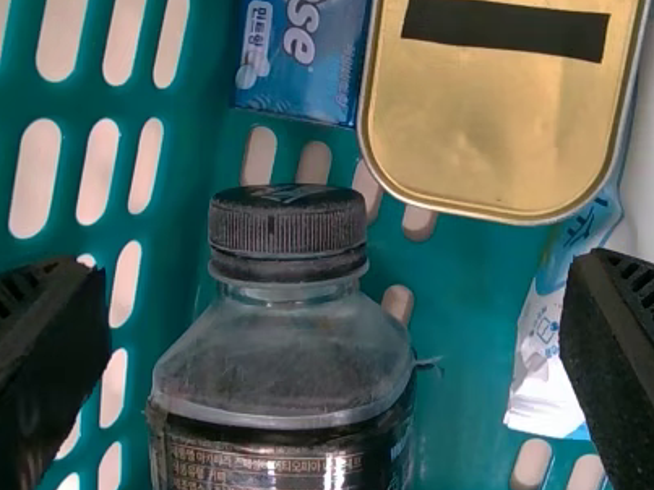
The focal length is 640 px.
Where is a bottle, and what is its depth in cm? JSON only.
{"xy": [283, 403], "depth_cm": 14.3}
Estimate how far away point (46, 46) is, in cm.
12.4
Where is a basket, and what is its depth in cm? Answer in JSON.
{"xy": [44, 86], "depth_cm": 12.7}
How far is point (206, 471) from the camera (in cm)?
14.4
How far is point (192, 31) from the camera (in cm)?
16.5
